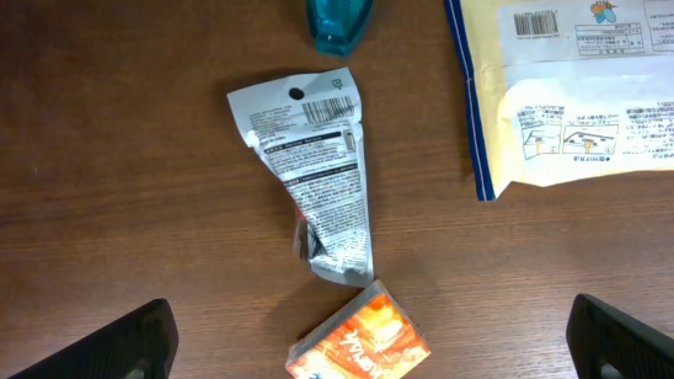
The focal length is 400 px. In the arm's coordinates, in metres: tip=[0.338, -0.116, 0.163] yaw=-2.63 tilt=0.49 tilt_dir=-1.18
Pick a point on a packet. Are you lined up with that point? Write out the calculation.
Packet: at (615, 73)
Going straight down, the gripper lands at: (357, 240)
Offset right in the image ≈ 0.155 m
Offset up in the image ≈ 0.102 m
Image right, in the arm's axes = (cos(yaw), sin(yaw)) = (cos(-2.63), sin(-2.63)) = (-0.872, -0.490)
Image up, in the arm's axes = (-sin(yaw), cos(yaw)) = (0.490, -0.872)
Move = offset right × image right + offset up × image up = 0.155 × (-0.872, -0.490) + 0.102 × (0.490, -0.872) = (-0.085, -0.165) m
New position = tip + move = (0.338, -0.116) + (-0.085, -0.165) = (0.253, -0.281) m
Length of the move = √((-0.085)² + (-0.165)²) = 0.186 m
Lined up (within 0.02 m)? 0.186 ≥ 0.02, so no
